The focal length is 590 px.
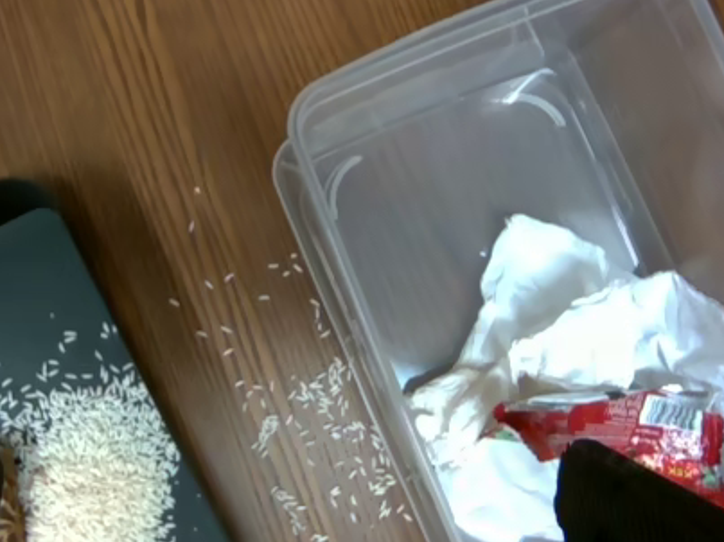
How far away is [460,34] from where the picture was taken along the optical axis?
0.24m

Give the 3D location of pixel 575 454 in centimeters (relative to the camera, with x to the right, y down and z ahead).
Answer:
(3.3, 2.9, 9.7)

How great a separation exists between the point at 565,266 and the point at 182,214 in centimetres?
21.4

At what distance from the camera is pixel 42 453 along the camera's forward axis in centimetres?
29.9

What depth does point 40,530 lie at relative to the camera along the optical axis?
296 millimetres

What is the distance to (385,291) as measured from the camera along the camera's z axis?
33.9 centimetres

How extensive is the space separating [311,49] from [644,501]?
314 mm

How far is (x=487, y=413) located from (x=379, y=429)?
64 mm

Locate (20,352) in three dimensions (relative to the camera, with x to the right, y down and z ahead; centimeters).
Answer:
(-18.8, 4.5, 30.0)

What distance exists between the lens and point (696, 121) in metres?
0.29

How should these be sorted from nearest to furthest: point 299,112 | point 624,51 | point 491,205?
point 299,112
point 624,51
point 491,205

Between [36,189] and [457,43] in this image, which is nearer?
[457,43]

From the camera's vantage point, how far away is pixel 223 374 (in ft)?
1.06

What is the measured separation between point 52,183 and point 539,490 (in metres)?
0.32

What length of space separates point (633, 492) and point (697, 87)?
10.06 inches

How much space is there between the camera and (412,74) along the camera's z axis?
0.862 feet

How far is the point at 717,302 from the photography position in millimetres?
335

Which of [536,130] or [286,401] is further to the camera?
[536,130]

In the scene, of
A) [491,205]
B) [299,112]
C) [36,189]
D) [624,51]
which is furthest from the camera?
[491,205]

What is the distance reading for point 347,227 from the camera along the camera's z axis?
336 mm

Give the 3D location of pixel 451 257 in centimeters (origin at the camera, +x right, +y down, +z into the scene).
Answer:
(5.0, -0.8, 34.5)

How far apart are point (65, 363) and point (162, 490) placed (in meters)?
0.09

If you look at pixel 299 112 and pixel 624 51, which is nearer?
pixel 299 112
